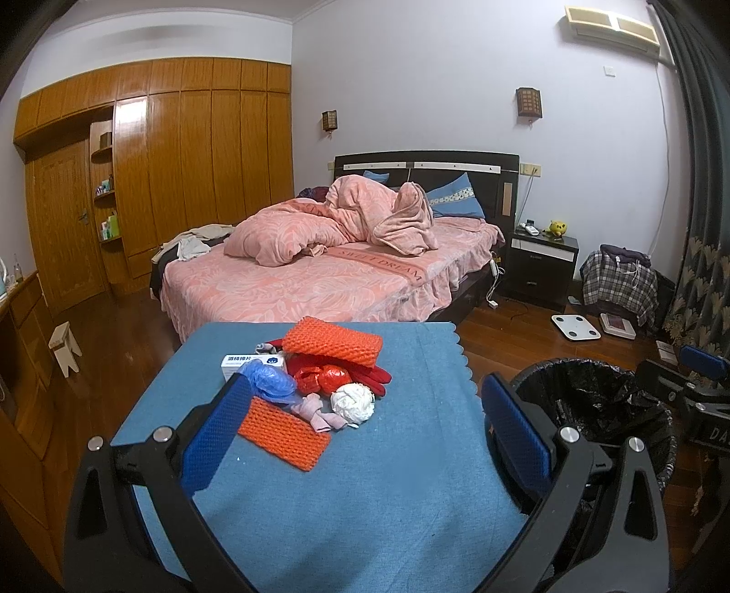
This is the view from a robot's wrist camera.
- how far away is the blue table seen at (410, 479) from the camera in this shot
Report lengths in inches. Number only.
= 10.9
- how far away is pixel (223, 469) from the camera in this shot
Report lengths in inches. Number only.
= 10.8
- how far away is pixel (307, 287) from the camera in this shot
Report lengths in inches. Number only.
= 35.9
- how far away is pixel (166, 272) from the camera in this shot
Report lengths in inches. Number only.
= 49.0
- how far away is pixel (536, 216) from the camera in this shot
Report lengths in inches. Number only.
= 71.4
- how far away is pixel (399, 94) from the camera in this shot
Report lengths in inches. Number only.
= 84.0
